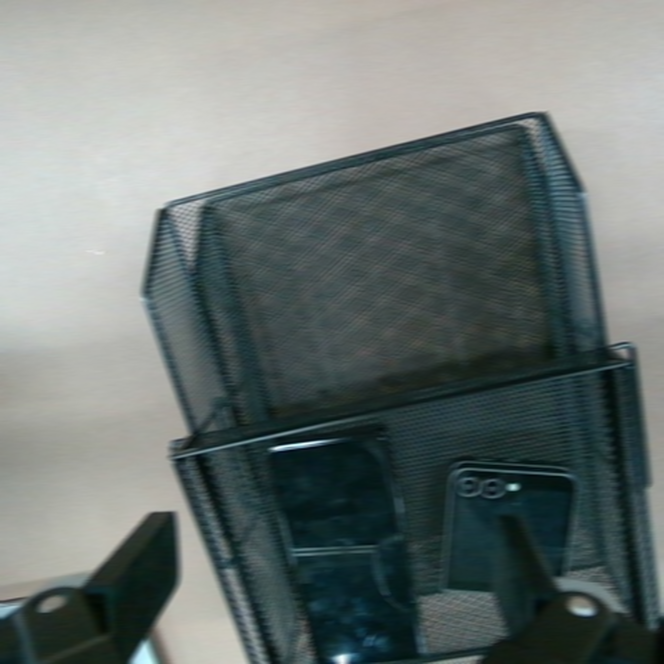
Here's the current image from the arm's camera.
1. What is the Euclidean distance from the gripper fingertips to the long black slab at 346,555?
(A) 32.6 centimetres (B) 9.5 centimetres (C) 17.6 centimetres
(C) 17.6 centimetres
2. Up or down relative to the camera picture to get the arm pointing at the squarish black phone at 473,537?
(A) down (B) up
(A) down
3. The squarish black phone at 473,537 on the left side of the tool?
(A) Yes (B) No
(B) No
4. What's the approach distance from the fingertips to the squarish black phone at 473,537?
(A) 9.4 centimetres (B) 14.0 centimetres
(B) 14.0 centimetres
